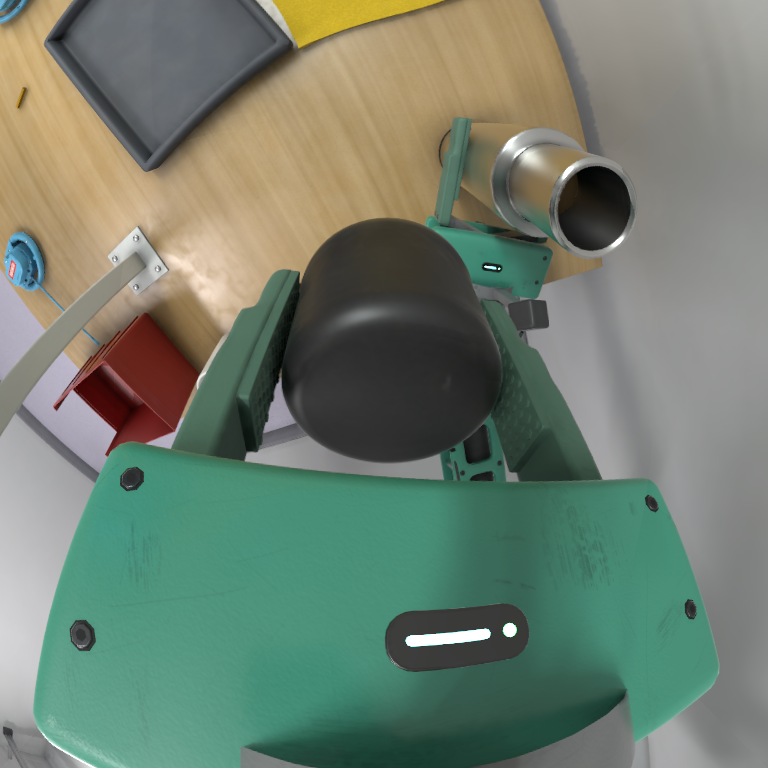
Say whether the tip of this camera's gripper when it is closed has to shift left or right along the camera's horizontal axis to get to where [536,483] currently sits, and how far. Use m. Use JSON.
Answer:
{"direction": "right", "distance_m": 0.025}

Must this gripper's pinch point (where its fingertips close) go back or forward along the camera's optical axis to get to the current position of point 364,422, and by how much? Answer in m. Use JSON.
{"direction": "back", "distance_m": 0.037}

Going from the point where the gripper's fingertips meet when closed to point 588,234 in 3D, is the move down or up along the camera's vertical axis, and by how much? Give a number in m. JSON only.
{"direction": "up", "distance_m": 0.049}

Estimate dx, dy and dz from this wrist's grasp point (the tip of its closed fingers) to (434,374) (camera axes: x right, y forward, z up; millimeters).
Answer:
(12, -50, -33)

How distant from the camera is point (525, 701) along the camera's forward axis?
0.088 ft

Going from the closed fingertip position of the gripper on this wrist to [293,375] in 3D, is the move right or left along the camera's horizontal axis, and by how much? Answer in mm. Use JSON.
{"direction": "left", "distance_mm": 27}

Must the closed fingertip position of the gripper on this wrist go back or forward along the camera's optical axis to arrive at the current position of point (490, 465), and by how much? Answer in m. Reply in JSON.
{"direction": "forward", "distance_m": 0.209}

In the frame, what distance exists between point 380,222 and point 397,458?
3.39 inches

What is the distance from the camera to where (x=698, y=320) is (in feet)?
0.809

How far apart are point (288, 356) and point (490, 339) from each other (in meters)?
0.056

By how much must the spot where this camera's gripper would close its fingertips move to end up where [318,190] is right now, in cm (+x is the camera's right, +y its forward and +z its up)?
(-7.6, 20.2, 18.5)

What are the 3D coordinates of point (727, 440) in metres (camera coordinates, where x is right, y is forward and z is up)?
(0.362, 0.230, -0.060)

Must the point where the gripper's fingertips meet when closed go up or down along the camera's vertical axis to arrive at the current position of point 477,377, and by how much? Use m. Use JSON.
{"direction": "down", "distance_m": 0.033}

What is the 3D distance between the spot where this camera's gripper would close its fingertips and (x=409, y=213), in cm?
28.0

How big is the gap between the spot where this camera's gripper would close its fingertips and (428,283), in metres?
0.056

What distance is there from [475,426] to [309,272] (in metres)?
0.081

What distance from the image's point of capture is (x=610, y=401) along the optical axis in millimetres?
582

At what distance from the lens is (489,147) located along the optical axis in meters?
0.178

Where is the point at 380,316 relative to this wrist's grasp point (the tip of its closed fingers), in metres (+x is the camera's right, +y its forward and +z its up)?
(-0.003, -0.061, -0.019)

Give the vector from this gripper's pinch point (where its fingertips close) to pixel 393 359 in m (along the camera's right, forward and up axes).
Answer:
(0.001, -0.054, -0.029)
